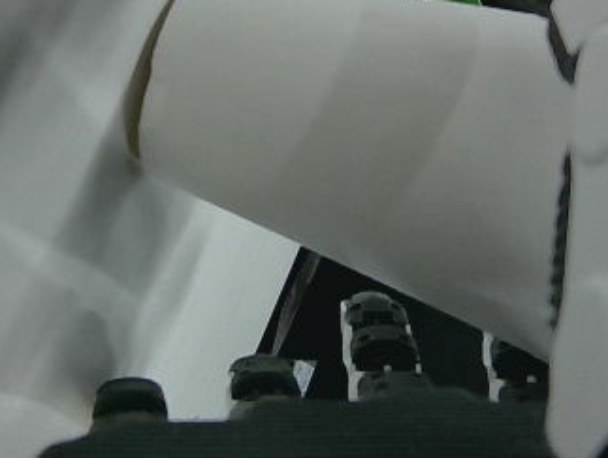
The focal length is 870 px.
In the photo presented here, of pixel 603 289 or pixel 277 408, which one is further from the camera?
pixel 277 408

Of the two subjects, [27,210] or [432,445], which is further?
[27,210]

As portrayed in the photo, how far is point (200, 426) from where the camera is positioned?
0.326 ft

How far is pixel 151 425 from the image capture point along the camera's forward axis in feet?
0.327

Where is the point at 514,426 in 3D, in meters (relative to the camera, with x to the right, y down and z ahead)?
(0.024, 0.022, 0.100)

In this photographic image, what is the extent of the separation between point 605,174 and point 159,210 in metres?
0.168

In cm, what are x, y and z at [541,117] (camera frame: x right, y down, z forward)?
(4.1, -1.9, 15.1)

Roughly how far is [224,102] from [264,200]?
2.2cm

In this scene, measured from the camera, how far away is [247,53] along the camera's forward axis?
0.176m

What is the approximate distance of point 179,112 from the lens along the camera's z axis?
0.184m

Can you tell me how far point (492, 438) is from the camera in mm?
97

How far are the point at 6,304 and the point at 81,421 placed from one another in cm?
8.0

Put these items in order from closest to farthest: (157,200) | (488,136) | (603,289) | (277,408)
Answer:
(603,289), (277,408), (488,136), (157,200)

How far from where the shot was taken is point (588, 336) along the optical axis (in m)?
0.079

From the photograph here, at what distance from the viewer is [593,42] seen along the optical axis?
0.087 metres

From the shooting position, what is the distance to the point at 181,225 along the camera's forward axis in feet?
0.852

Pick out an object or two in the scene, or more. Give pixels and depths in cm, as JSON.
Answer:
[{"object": "white cup", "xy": [360, 179], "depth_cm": 16.8}]
